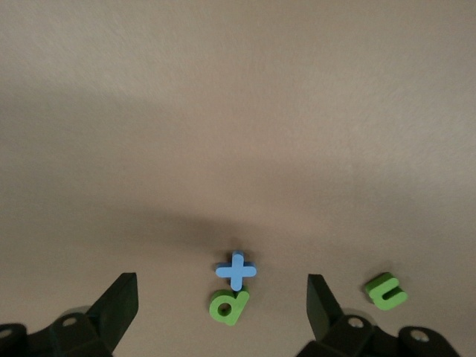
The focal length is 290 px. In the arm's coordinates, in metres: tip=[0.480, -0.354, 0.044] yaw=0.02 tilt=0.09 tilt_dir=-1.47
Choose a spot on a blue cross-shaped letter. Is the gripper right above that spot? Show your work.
Blue cross-shaped letter: pixel (236, 271)
Where the gripper would land: (226, 251)
Offset right in the image ≈ 0.008 m
Offset up in the image ≈ -0.012 m
Image right, in the arm's axes = (cos(yaw), sin(yaw)) = (cos(0.02), sin(0.02)) = (1.000, 0.020)
Image up, in the arm's axes = (-sin(yaw), cos(yaw)) = (-0.020, 1.000)
Move = offset right · image right + offset up · image up = 0.008 · (1.000, 0.020) + (-0.012) · (-0.020, 1.000) = (0.008, -0.012) m
New position = tip + move = (0.480, -0.354) + (0.008, -0.012) = (0.488, -0.366) m
Length of the move = √(0.008² + (-0.012)²) = 0.014 m
Lined up (within 0.02 m)? 0.014 < 0.02, so yes
